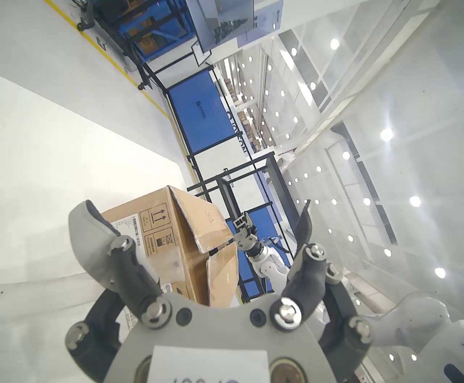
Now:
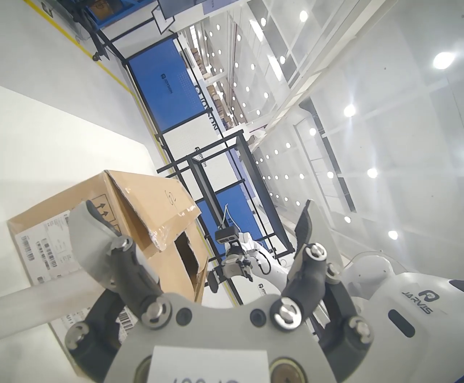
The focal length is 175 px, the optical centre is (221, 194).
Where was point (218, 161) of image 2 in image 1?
[246, 183]
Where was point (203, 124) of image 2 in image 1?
[233, 146]
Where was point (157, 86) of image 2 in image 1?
[192, 112]
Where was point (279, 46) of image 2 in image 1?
[310, 73]
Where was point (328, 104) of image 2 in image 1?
[363, 127]
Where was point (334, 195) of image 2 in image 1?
[372, 224]
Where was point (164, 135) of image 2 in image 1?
[195, 156]
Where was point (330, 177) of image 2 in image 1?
[366, 204]
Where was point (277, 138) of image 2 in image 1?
[307, 162]
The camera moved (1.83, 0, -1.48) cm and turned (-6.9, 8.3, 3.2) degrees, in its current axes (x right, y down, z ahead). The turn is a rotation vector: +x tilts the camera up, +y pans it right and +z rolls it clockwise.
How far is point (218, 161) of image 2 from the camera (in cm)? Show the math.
Match in image 1: (246, 183)
Lens distortion: small
Without the rotation = (246, 183) rotated by (6.9, -8.3, -3.2) degrees = (219, 161)
Parallax in x = 219 − 218 = 1 px, too small to triangulate
Depth by eye ≈ 319.3 cm
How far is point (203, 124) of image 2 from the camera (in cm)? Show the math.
Match in image 1: (233, 146)
Lens distortion: small
Without the rotation = (233, 146) rotated by (6.9, -8.3, -3.2) degrees = (204, 122)
Parallax in y = 122 − 124 = -2 px, too small to triangulate
Depth by eye ≈ 311.3 cm
